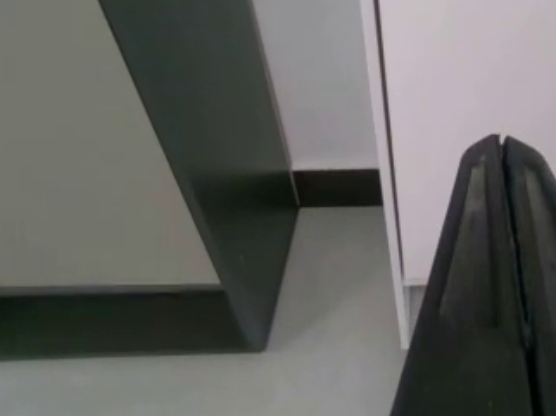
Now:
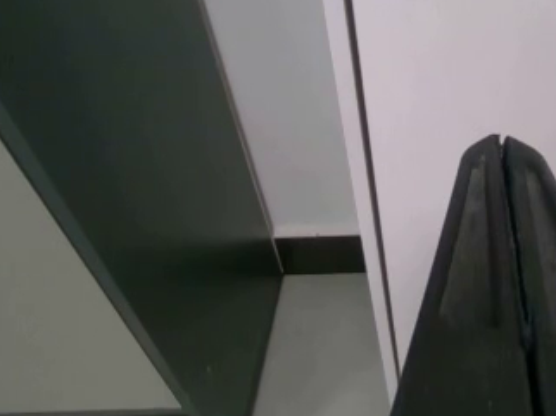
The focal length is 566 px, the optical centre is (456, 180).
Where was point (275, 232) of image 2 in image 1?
[293, 165]
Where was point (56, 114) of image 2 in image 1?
[140, 14]
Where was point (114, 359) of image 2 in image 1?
[170, 234]
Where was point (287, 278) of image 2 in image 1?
[303, 210]
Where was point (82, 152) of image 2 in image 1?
[156, 48]
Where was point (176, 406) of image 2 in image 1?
[216, 285]
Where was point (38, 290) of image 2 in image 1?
[117, 164]
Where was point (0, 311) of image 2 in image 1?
[85, 183]
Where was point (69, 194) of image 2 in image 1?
[148, 78]
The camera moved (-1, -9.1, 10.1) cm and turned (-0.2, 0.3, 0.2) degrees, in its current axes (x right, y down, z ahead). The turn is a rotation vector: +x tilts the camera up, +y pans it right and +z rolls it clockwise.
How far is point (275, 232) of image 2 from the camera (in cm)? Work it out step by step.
In image 1: (293, 165)
Lens distortion: small
Without the rotation = (293, 165) rotated by (0.2, -0.3, -0.2) degrees = (290, 164)
Shift in y = 164 − 232 = -68 px
Pixels from centre = 164 − 180 = -16 px
Depth = (focal length × move down − pixels from centre × move ahead) ÷ shift = (566 × (-9.1) − (-16) × 10.1) ÷ (-68) = (-5150.6 − (-161.6)) ÷ (-68) = -4989 ÷ (-68) = 73.4 cm
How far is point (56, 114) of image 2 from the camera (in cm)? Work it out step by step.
In image 1: (140, 14)
Lens distortion: small
Without the rotation = (140, 14) rotated by (0.2, -0.3, -0.2) degrees = (135, 12)
Shift in y = 12 − 114 = -102 px
Pixels from centre = 12 − 180 = -168 px
Depth = (focal length × move down − pixels from centre × move ahead) ÷ shift = (566 × (-9.1) − (-168) × 10.1) ÷ (-102) = (-5150.6 − (-1696.8)) ÷ (-102) = -3453.8 ÷ (-102) = 33.9 cm
